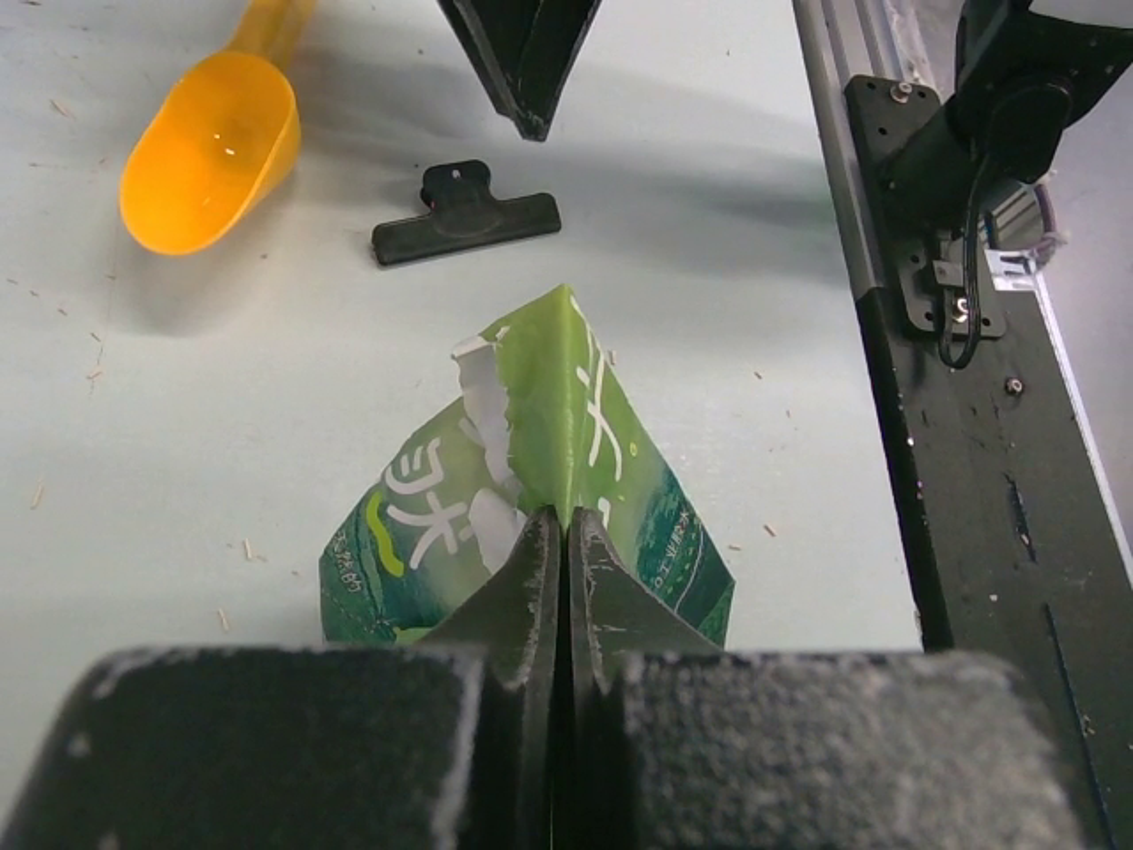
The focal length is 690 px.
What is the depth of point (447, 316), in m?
0.352
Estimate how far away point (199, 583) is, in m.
0.286
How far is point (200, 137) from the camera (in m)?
0.335
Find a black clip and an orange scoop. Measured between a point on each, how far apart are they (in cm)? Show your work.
Black clip: at (466, 220), depth ≈ 36.4 cm
Orange scoop: at (218, 146), depth ≈ 34.1 cm
Gap in the image plane ≈ 12.4 cm
Depth gap = 36.4 - 34.1 = 2.3 cm
Distance = √(gap in the image plane² + depth gap²) = √(12.4² + 2.3²) = 12.6 cm
